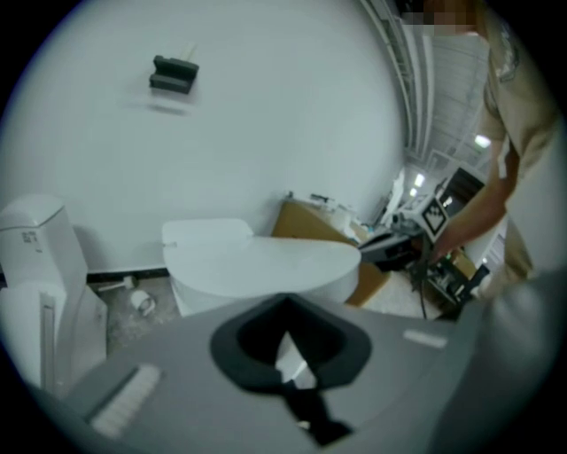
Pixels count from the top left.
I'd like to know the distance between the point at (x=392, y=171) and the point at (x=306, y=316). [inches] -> Close to 147.2 inches.
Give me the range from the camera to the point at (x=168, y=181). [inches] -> I'd estimate 18.7 inches.
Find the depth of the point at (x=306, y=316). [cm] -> Somewhere near 7.7 centimetres.
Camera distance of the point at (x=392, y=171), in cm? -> 248.9 centimetres.
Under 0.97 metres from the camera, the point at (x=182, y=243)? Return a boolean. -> True
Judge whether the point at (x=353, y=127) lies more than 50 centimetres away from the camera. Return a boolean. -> True
